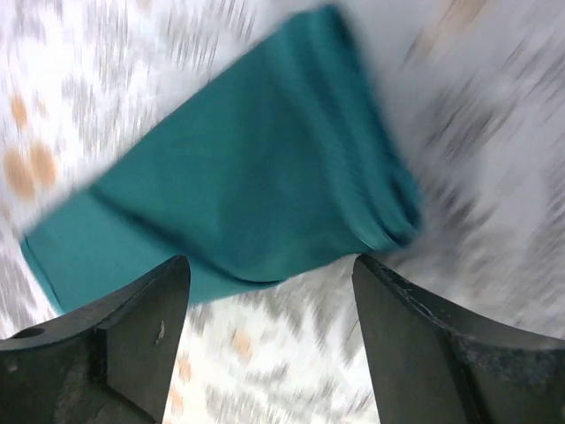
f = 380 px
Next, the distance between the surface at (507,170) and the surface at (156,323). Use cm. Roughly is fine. 11cm
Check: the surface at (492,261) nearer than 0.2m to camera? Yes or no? yes
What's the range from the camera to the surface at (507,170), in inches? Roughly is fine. 5in
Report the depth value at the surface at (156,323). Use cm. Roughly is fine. 11cm
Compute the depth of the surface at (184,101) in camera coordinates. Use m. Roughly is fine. 0.17m
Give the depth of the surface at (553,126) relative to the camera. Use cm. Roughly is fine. 11cm
